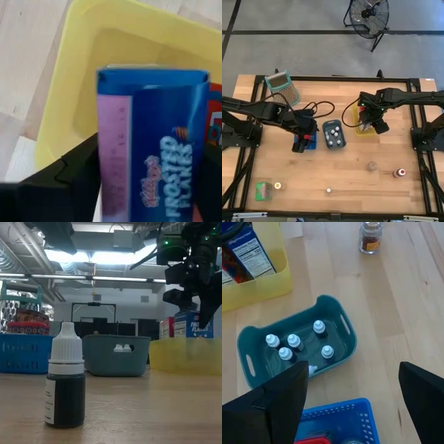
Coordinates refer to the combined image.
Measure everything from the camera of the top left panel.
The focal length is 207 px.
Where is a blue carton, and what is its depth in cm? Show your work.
Pixel: (152, 139)
Edge pixels: (99, 144), (202, 144)
Size in the image = 202 - 99 = 103 px
Real size ≈ 3.8 cm
Distance = focal length × real size / size in the image = 207 × 3.8 / 103 = 7.6 cm
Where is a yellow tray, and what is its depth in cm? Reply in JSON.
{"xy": [113, 50], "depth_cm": 18.9}
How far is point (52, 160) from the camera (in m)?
0.208
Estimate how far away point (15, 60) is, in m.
0.188
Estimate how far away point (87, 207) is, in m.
0.076
